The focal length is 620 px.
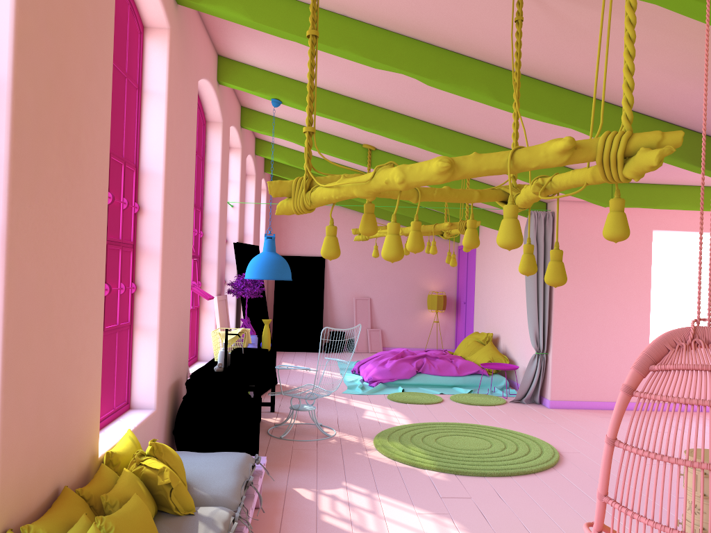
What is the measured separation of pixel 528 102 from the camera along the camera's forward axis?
4857mm

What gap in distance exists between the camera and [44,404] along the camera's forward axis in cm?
269

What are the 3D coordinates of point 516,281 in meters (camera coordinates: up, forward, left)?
(-0.13, 10.28, -2.69)

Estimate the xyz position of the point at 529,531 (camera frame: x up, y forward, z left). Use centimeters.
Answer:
(-182, 436, -123)

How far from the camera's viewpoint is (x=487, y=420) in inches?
306

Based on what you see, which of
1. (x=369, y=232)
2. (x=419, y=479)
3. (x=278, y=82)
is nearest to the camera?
(x=369, y=232)

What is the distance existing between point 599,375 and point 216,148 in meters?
6.04

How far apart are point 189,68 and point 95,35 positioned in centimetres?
229

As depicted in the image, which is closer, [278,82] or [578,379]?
[278,82]

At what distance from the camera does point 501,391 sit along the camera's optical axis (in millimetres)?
9639

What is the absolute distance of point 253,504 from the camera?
387 centimetres

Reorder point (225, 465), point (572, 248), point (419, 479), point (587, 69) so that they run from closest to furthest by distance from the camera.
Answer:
point (225, 465)
point (587, 69)
point (419, 479)
point (572, 248)

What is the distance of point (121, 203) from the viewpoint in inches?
169

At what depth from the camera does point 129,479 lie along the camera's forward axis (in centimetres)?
308

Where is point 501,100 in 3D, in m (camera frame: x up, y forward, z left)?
(1.36, 4.84, -1.15)

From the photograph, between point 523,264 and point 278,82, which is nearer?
point 523,264

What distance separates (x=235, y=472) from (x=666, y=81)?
12.9ft

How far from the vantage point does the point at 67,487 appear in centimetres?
285

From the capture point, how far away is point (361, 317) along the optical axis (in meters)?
14.4

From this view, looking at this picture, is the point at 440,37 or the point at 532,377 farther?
the point at 532,377

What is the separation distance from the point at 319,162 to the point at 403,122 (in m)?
4.14

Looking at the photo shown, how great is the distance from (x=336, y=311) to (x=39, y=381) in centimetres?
1191

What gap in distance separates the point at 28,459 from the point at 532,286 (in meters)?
7.32
